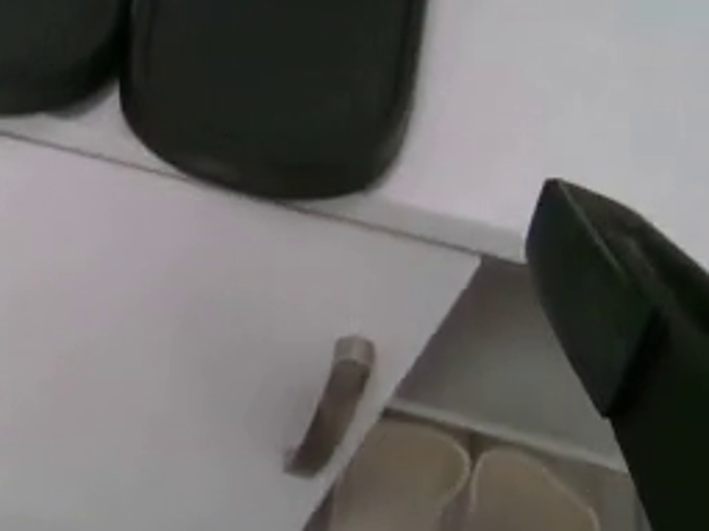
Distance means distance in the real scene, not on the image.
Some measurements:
Give me the direct distance from the spot at pixel x=585, y=335 to the spot at pixel x=449, y=134.
16.5 centimeters
Give me the direct distance from the spot at pixel x=73, y=251 to the spot at pixel x=401, y=521.
48.1 centimeters
Give me the direct distance from the spot at pixel x=649, y=468 to the spot at pixel x=451, y=65.
20.6 centimeters
